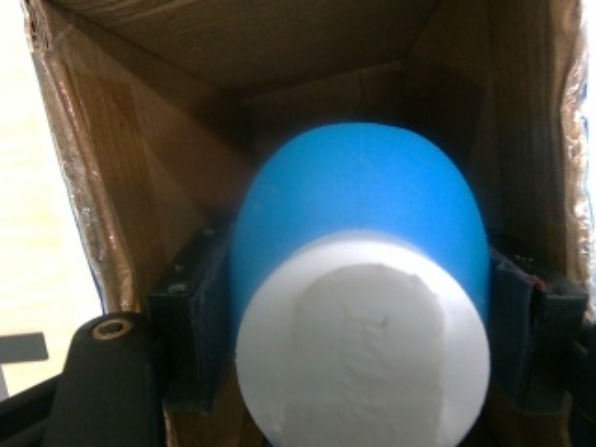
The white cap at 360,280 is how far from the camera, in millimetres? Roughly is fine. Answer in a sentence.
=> Seen from the camera, the white cap at 360,280 lies at a depth of 56mm.
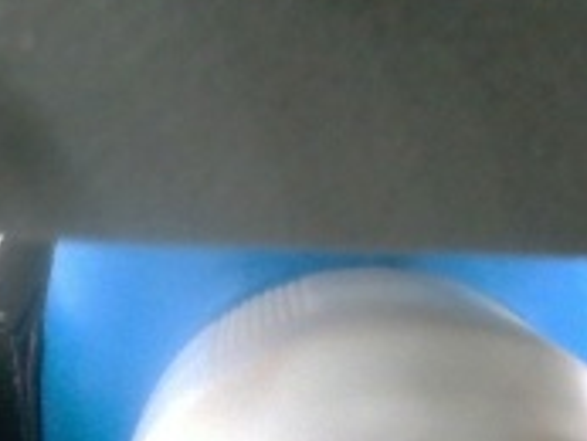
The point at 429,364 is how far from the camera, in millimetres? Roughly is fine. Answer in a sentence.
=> Seen from the camera, the point at 429,364 lies at a depth of 56mm.
